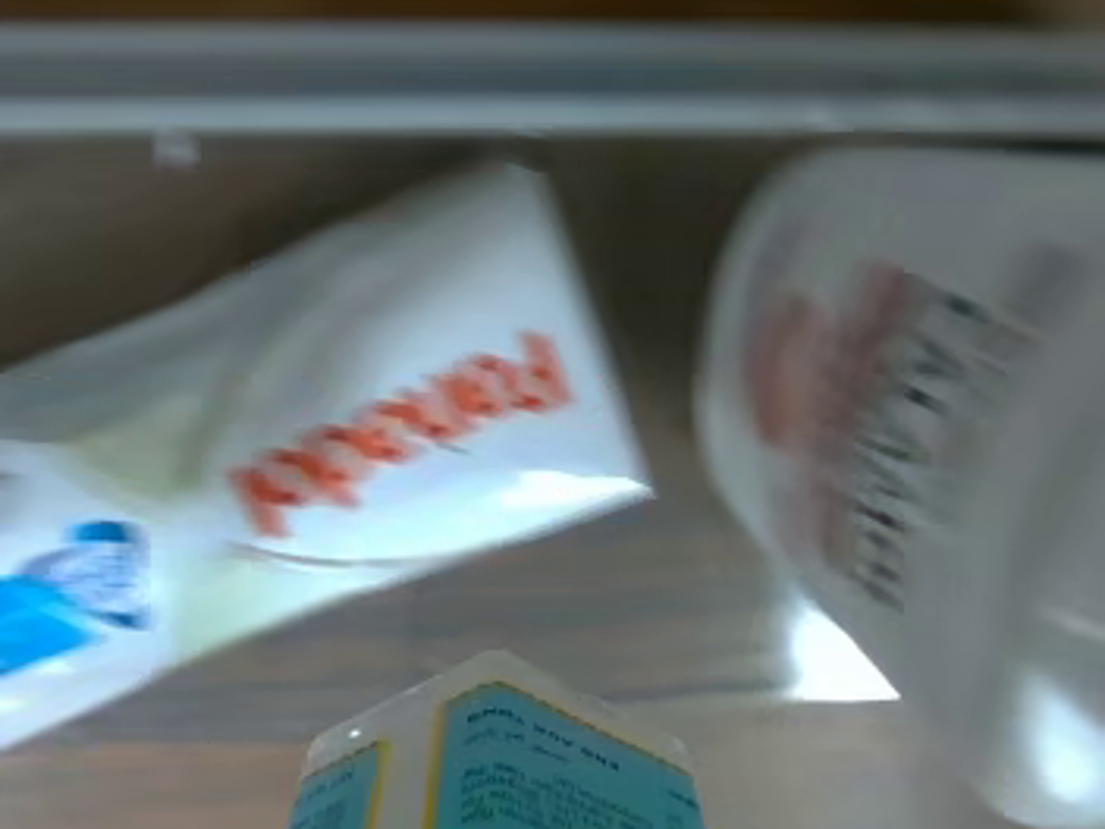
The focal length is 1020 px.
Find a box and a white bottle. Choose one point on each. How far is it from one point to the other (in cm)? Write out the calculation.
Box: pixel (193, 510), depth ~ 14.2 cm
White bottle: pixel (1006, 444), depth ~ 10.1 cm
Difference in the image plane ~ 9.3 cm
Depth difference = 14.2 - 10.1 = 4.1 cm
Total distance = sqrt(difference in the image plane**2 + depth difference**2) = sqrt(9.3**2 + 4.1**2) = 10.2 cm
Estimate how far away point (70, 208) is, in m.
0.159
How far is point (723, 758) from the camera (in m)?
0.219
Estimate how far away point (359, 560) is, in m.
0.149
